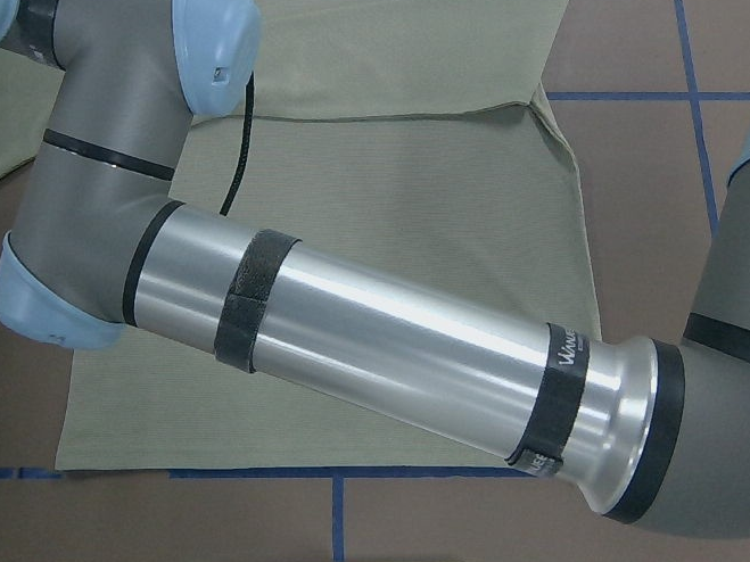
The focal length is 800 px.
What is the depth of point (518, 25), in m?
0.92
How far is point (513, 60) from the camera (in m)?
0.89
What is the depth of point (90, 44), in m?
0.43
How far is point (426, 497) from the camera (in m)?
0.75
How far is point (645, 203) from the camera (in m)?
0.86
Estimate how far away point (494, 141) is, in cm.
88.1
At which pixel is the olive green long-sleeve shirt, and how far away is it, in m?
(405, 110), 0.888 m
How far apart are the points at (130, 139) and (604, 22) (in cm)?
67.5
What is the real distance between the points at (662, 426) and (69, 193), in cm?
32.2
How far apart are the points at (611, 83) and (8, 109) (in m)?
0.68
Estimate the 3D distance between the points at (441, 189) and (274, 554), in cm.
39.6
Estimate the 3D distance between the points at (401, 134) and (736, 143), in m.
0.38
